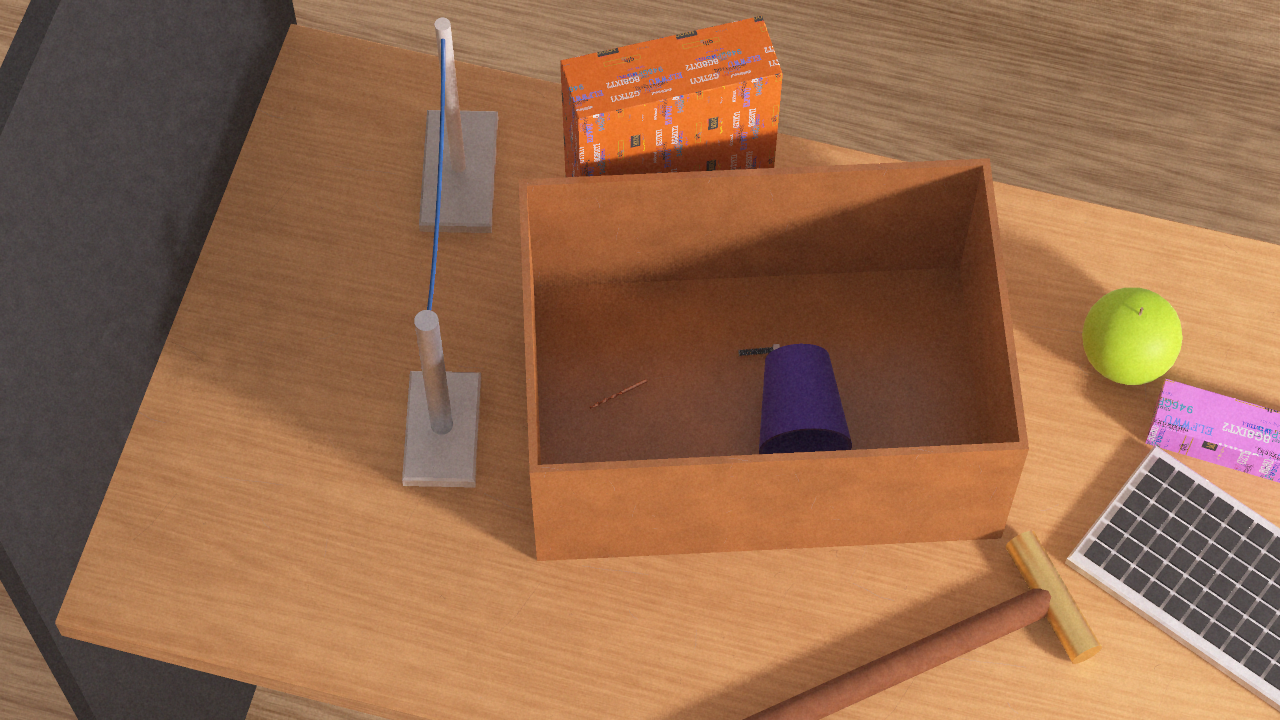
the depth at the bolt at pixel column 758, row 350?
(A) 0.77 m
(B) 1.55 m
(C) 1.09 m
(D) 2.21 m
D
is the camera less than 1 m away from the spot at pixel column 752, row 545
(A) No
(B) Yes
A
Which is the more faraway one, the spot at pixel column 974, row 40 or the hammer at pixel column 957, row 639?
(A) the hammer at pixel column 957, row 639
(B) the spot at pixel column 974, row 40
B
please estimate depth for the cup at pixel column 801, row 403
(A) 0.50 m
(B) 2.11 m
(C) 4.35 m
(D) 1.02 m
B
